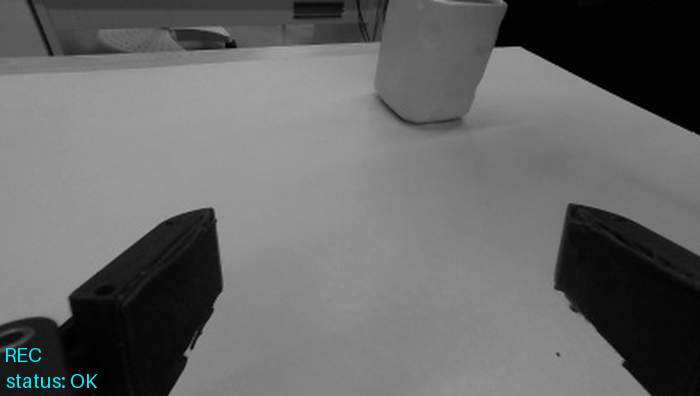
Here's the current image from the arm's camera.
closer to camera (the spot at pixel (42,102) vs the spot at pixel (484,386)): spot at pixel (484,386)
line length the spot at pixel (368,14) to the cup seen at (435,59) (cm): 140
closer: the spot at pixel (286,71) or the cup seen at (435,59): cup seen at (435,59)
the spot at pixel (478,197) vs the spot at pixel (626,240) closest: spot at pixel (626,240)
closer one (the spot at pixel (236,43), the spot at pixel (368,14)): spot at pixel (368,14)
